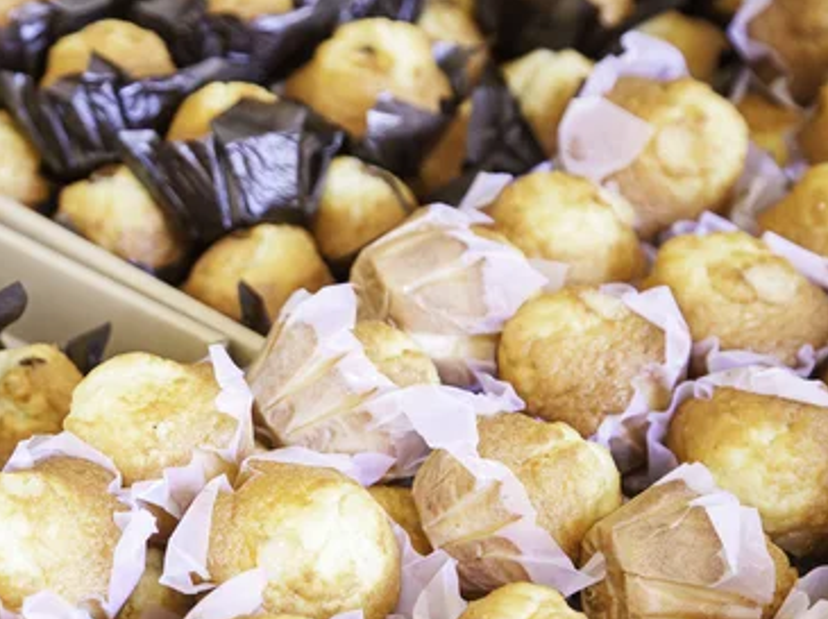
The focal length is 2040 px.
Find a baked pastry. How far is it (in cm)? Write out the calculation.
Location: (543, 481)
Opposite edges: (425, 531), (611, 456)
Size in the image = sqrt((611 - 425)^2 + (531 - 456)^2) = 201 px
Physical size ≈ 6.1 cm
Distance = focal length * physical size / size in the image = 2040 * 6.1 / 201 = 61.9 cm
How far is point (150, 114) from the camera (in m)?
0.831
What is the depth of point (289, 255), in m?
0.768
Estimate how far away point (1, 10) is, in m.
0.862
